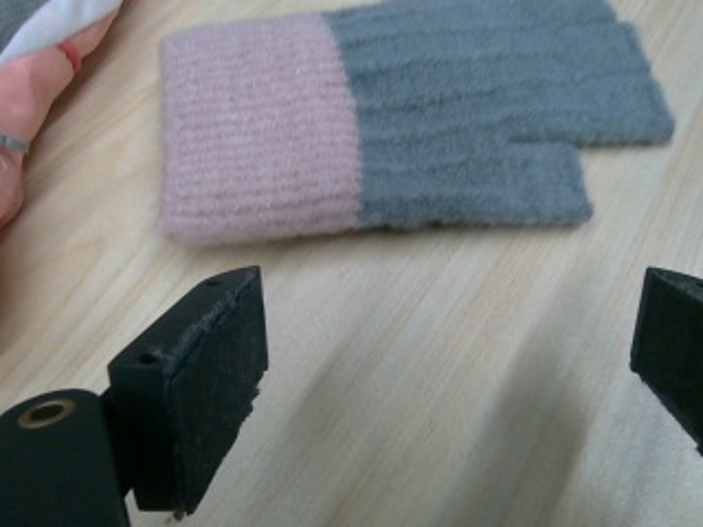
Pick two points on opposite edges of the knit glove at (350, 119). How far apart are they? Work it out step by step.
Actual size ≈ 15.4 cm
Endpoints: (162, 130), (665, 102)
Size in pixels = √((665 − 162)² + (130 − 102)²) = 504 px
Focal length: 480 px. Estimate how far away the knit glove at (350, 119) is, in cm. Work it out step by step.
Depth = focal length × actual size / size in pixels = 480 × 15.4 / 504 = 14.7 cm
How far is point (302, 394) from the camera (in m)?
0.120
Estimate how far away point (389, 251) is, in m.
0.136
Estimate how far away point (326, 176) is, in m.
0.133
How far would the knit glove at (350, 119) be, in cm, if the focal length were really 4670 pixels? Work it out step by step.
Depth = focal length × actual size / size in pixels = 4670 × 15.4 / 504 = 142.7 cm
